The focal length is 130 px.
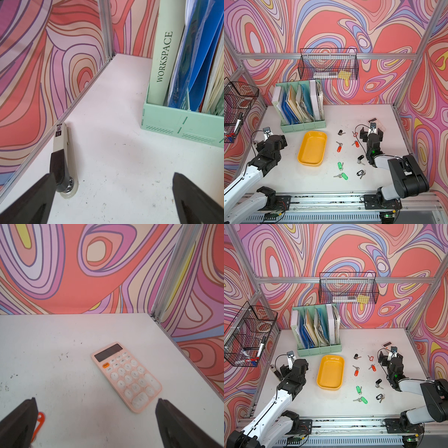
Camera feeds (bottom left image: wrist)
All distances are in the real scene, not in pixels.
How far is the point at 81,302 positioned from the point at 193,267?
14.48 inches

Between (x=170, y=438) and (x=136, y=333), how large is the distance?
32.8cm

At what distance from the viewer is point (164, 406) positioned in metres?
0.090

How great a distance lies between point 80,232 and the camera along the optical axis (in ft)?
1.126

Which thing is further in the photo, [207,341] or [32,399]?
[207,341]

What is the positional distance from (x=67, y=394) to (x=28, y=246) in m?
0.382

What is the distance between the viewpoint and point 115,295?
0.475 meters

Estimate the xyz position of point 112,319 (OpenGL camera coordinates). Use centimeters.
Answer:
(-0.3, 5.4, -44.5)

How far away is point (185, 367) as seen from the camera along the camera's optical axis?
326 mm

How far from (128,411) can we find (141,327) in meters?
0.266

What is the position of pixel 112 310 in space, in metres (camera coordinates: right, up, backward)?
(-0.001, 0.097, -0.507)

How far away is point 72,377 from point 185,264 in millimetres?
470

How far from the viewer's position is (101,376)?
10.59 inches

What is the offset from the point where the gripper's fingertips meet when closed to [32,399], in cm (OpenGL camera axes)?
(-4.8, 0.7, 0.9)

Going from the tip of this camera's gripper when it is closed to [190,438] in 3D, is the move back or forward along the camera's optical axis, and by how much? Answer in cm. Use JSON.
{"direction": "back", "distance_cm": 2.9}

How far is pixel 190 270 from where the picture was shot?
0.417m

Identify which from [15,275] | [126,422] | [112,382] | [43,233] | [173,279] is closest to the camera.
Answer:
[126,422]

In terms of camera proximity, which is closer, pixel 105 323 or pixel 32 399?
pixel 32 399

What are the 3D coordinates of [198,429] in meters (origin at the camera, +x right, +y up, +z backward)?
(0.044, -0.044, -0.069)

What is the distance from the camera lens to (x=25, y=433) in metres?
0.076

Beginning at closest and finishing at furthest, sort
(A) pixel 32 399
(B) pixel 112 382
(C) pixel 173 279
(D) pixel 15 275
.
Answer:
(A) pixel 32 399
(B) pixel 112 382
(D) pixel 15 275
(C) pixel 173 279

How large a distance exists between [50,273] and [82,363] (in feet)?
0.941

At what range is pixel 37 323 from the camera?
1.210 ft

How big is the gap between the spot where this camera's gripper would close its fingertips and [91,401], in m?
0.148

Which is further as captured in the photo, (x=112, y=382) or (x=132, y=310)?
(x=132, y=310)

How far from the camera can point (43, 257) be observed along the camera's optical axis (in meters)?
0.350

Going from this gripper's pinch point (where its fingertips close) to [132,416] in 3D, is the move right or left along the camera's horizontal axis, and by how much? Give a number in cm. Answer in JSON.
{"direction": "right", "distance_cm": 4.3}
